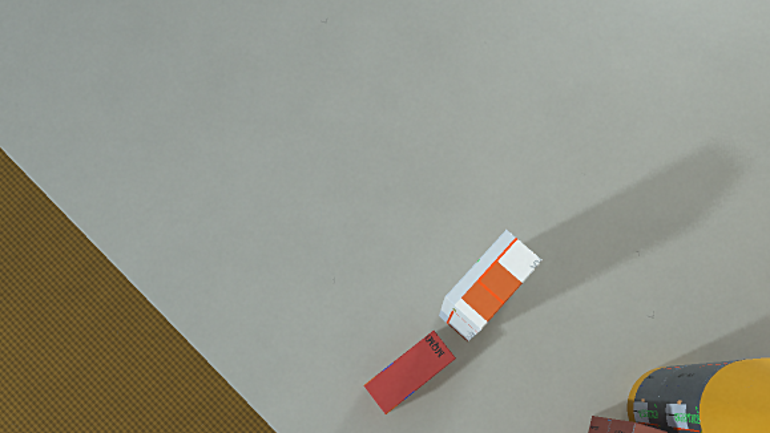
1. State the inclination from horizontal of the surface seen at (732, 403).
65 deg
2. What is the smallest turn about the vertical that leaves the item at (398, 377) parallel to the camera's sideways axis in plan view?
37 deg
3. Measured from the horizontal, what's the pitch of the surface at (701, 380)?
90 deg
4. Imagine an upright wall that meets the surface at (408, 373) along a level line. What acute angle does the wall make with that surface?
90 deg
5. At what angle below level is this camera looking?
74 deg
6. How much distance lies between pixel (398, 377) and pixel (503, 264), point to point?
12.5 cm
